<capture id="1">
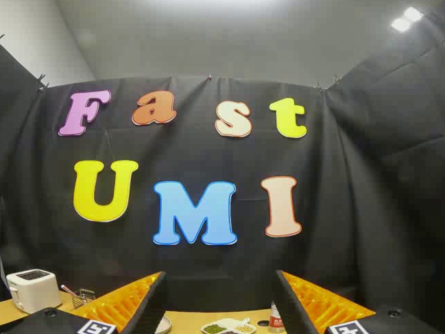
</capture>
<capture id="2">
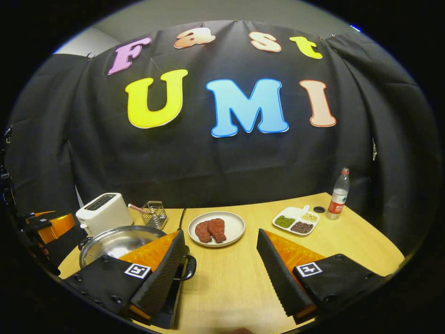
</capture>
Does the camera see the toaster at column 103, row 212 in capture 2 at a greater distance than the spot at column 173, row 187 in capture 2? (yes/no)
no
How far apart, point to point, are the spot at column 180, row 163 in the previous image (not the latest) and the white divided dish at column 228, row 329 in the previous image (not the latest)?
About 805 millimeters, straight-line.
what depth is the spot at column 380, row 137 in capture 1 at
Its depth is about 691 millimeters.
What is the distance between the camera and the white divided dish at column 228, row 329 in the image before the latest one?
Somewhere near 556 millimeters.
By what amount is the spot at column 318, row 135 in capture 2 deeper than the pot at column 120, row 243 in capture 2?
Around 341 millimeters deeper.
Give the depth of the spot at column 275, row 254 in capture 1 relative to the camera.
The camera is 869 millimeters from the spot at column 275, row 254 in capture 1.
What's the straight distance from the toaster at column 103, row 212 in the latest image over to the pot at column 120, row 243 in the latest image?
Around 150 millimeters.
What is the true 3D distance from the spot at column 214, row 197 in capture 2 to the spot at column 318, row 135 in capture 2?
Around 635 millimeters.
